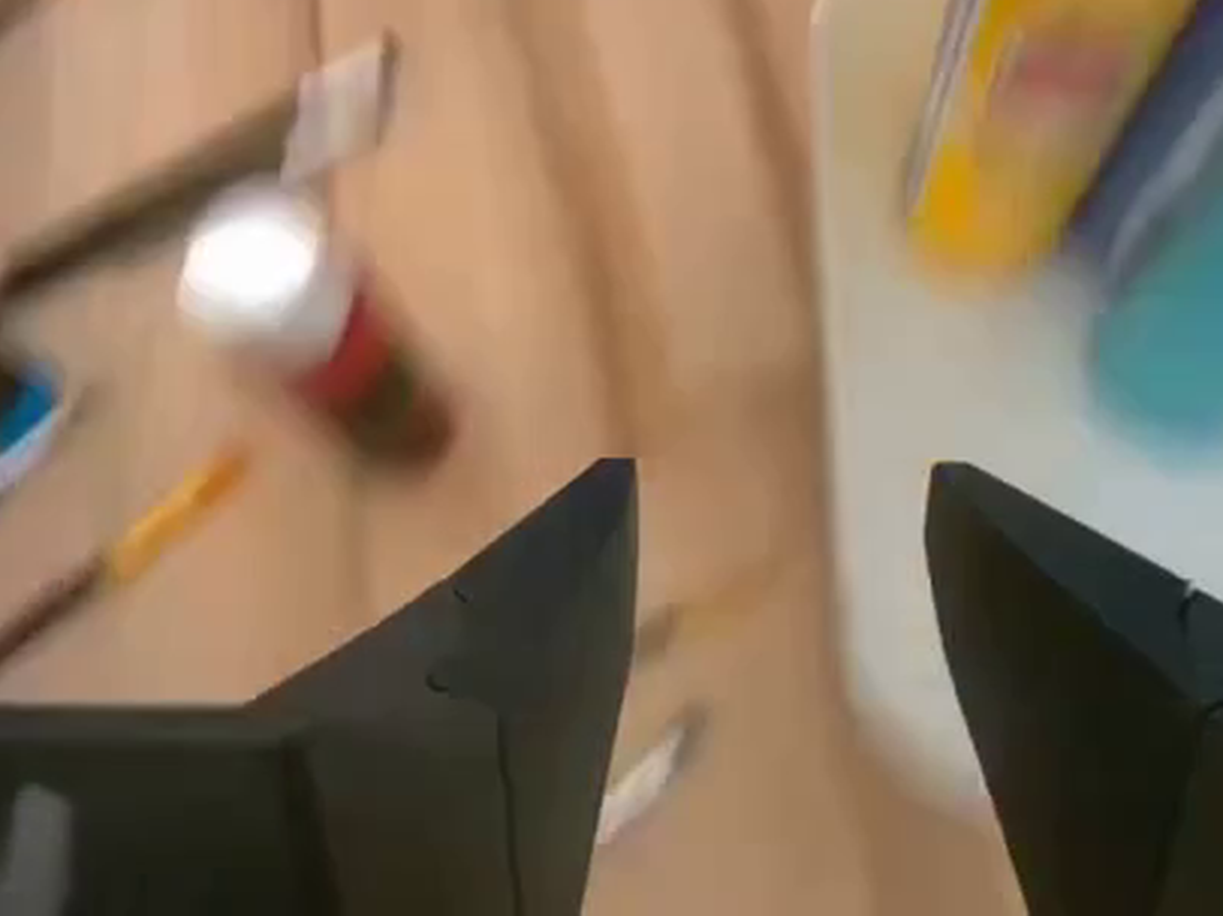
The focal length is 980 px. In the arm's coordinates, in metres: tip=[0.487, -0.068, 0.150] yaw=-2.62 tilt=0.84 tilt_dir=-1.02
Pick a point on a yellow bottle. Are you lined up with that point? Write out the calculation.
Yellow bottle: pixel (1073, 13)
Where the gripper would land if lowered vertically: (764, 735)
Error right in the image ~ 0.061 m
Error up in the image ~ 0.120 m
Image right, in the arm's axes = (cos(yaw), sin(yaw)) = (cos(-2.62), sin(-2.62)) = (-0.867, -0.498)
Image up, in the arm's axes = (-sin(yaw), cos(yaw)) = (0.498, -0.867)
Move = error right * image right + error up * image up = 0.061 * (-0.867, -0.498) + 0.120 * (0.498, -0.867) = (0.007, -0.134) m
Goal = tip + move = (0.487, -0.068) + (0.007, -0.134) = (0.494, -0.202) m
Length of the move = sqrt(0.007**2 + (-0.134)**2) = 0.134 m
Lined up (within 0.02 m)? 0.134 >= 0.02, so no
